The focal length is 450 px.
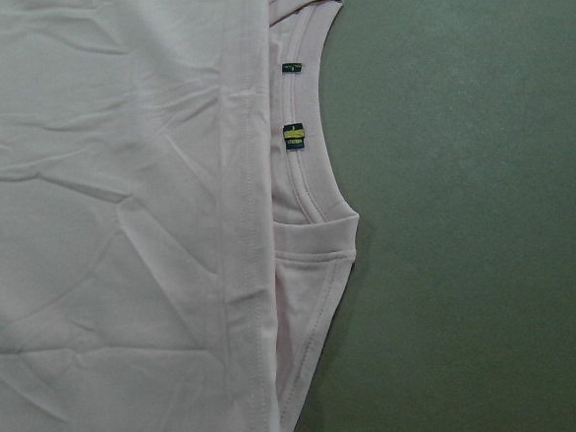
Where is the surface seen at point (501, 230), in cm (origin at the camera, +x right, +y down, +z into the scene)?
(10.7, 0.7, 22.6)

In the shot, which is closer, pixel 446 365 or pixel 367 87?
pixel 446 365

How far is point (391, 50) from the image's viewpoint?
0.912ft

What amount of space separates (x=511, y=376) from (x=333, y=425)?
3.32 inches

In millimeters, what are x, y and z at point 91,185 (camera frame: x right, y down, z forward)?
(-125, -19, 293)

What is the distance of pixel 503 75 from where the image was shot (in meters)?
0.256

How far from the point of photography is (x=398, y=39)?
0.280 m

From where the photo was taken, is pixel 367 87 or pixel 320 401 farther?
pixel 367 87

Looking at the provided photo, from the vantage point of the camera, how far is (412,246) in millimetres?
234

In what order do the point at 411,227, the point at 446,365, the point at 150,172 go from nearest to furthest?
the point at 446,365 < the point at 411,227 < the point at 150,172

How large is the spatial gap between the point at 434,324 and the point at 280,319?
0.077 metres

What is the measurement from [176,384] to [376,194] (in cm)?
14.6

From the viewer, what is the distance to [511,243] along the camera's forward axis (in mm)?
223

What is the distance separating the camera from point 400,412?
208 millimetres

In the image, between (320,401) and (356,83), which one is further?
(356,83)

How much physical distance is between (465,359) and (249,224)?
0.130 meters

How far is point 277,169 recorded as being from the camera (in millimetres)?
267

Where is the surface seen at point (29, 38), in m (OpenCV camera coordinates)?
(-0.200, -0.137, 0.356)

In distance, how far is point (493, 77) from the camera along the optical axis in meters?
0.257

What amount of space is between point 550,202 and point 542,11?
121mm

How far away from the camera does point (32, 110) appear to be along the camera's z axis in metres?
0.328

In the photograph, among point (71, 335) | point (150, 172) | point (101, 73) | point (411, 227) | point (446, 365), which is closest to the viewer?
point (446, 365)

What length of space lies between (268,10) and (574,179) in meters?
0.216
